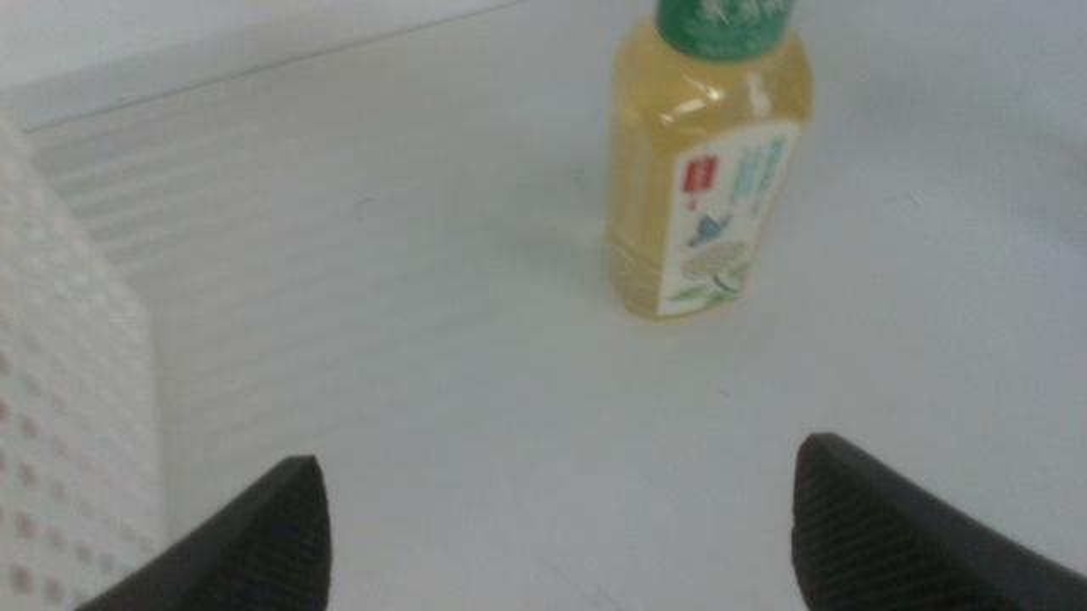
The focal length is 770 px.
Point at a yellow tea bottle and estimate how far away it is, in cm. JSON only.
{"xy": [710, 95], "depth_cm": 22.7}
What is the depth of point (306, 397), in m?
0.34
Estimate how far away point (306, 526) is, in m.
0.11
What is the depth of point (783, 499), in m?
0.31
